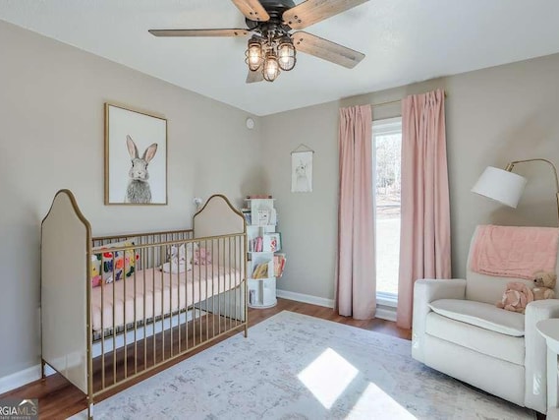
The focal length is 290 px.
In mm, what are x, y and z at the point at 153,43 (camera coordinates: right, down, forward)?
(-943, -1250, 2255)

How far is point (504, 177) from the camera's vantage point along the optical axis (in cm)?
215

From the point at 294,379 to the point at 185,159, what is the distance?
229cm

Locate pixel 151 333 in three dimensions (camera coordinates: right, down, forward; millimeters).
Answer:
(-1175, 1144, 2767)

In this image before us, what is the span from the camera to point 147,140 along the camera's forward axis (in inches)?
109

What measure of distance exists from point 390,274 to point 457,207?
100 centimetres

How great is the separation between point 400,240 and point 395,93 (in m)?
1.51

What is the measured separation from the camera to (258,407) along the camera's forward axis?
175 cm

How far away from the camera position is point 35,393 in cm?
194

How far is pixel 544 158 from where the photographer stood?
7.57 feet

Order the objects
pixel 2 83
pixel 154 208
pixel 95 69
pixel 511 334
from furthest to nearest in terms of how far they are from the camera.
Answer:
pixel 154 208 > pixel 95 69 > pixel 2 83 > pixel 511 334

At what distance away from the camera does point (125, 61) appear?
100 inches

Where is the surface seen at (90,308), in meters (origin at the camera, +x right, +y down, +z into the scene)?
(-1.04, 0.54, 1.67)

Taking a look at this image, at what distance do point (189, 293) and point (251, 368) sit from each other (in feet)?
2.38

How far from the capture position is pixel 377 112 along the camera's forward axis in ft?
10.3

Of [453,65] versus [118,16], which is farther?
[453,65]

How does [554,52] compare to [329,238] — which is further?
[329,238]

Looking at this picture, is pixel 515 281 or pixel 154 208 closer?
pixel 515 281

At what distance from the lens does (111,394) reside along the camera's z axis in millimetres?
1912

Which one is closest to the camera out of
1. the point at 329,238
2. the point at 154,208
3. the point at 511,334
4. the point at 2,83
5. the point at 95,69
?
the point at 511,334

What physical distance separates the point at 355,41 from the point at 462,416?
2512 millimetres

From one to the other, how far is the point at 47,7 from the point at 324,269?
325cm

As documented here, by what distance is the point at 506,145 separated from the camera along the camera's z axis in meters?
2.46
